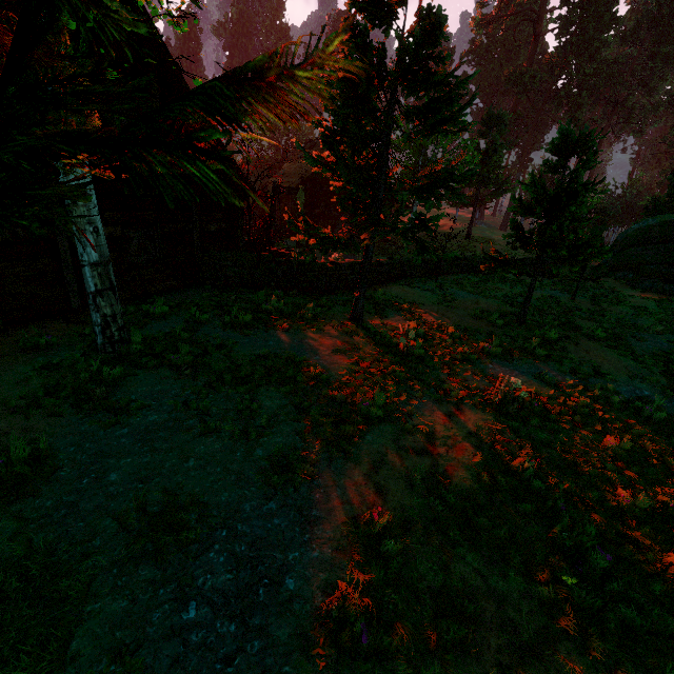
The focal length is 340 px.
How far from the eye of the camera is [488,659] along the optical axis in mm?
3336

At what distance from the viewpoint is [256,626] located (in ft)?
10.1

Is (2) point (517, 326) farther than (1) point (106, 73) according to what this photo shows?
Yes

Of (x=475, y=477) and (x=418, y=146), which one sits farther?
(x=418, y=146)

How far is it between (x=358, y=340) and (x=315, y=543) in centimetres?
585

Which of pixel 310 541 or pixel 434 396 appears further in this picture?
pixel 434 396

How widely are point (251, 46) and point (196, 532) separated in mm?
90992

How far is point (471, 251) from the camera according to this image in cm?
3011

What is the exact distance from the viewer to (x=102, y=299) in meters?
6.50

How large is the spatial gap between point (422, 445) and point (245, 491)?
300 centimetres

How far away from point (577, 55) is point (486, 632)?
59.6 meters

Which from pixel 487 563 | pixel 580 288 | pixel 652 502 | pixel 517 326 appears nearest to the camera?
pixel 487 563

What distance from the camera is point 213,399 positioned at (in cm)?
593

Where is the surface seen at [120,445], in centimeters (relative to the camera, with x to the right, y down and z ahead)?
(-303, 153, 472)

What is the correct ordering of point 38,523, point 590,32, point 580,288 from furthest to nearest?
point 590,32, point 580,288, point 38,523

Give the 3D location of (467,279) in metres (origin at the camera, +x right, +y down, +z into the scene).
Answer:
(7.39, -3.26, 19.16)

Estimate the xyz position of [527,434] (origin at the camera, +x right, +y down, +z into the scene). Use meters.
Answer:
(3.65, 1.87, 6.46)

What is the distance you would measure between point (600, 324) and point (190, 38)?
88.3 m

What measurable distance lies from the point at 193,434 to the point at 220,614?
2.51 meters

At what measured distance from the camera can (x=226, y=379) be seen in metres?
6.44

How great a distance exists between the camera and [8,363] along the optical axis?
6348 mm

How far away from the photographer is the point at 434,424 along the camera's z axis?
6.32 meters

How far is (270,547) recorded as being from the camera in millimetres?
3721
